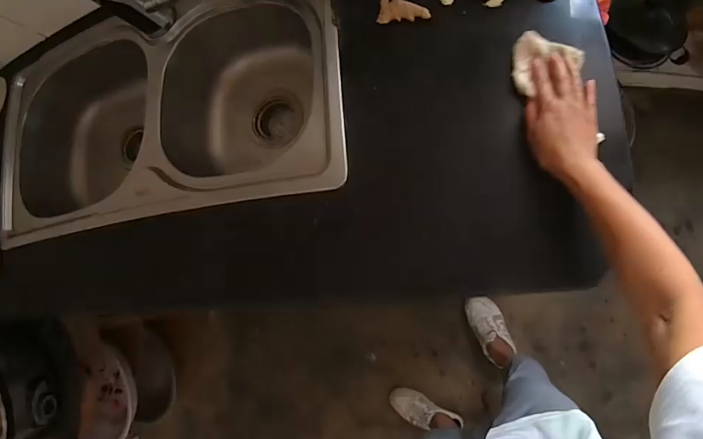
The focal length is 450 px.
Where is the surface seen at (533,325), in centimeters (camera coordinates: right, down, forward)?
(53.8, 30.3, 121.2)

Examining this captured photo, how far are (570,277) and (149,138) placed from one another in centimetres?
65.5

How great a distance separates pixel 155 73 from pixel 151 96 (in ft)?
0.129

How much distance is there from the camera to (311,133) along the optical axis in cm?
58.9

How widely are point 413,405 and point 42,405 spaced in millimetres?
1007

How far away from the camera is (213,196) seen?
23.76 inches

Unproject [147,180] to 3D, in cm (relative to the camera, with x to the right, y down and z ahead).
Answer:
(-30.8, -6.8, 62.7)

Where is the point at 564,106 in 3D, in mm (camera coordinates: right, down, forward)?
(240, -138, 463)

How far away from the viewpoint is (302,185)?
1.864 feet

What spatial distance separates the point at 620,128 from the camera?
486 millimetres

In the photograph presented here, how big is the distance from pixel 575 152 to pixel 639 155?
1.034m

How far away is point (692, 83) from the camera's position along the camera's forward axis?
42.44 inches

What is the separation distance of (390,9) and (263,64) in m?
0.314

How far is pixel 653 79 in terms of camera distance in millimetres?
1111

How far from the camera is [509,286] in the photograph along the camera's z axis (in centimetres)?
67.2

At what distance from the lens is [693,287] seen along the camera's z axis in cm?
29.6

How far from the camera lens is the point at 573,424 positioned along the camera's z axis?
43.7cm
